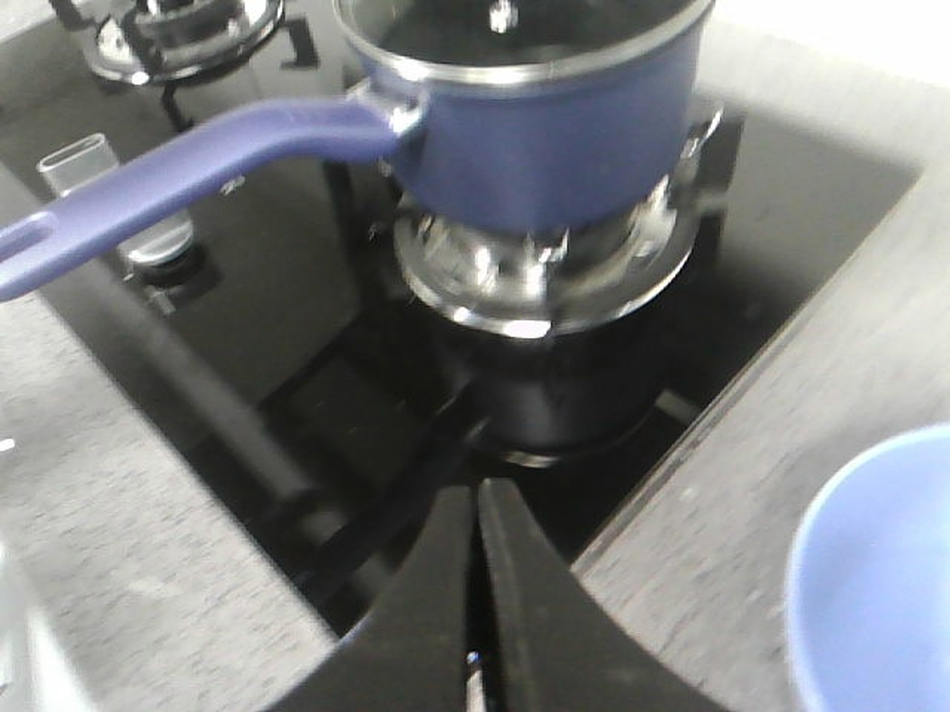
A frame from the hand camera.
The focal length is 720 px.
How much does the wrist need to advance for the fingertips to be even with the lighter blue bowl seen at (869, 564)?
about 0.132 m
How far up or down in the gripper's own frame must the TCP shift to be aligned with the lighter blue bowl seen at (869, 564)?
down 0.108 m
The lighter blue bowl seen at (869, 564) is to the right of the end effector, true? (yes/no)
yes
